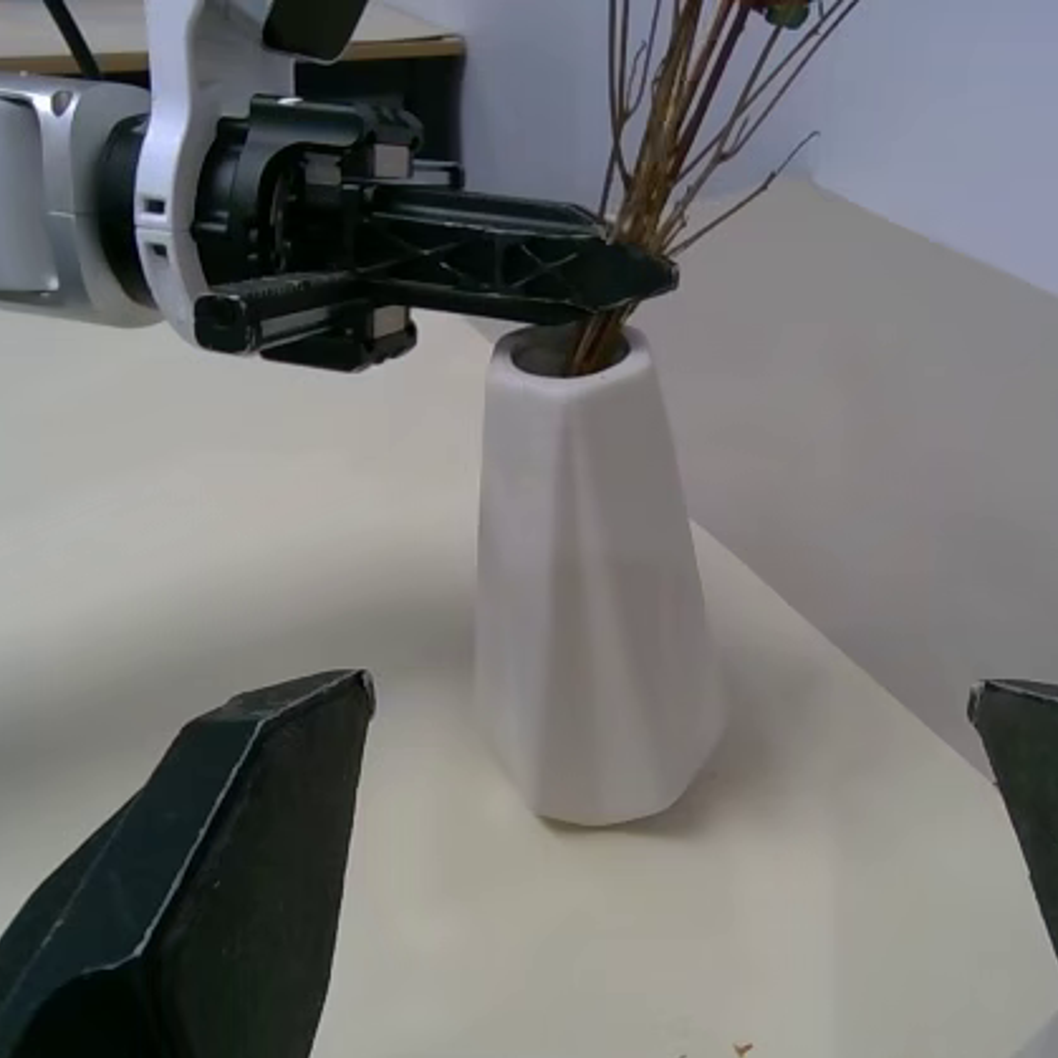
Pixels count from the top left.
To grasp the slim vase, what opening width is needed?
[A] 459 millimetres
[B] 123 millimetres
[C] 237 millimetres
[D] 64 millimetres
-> [D] 64 millimetres
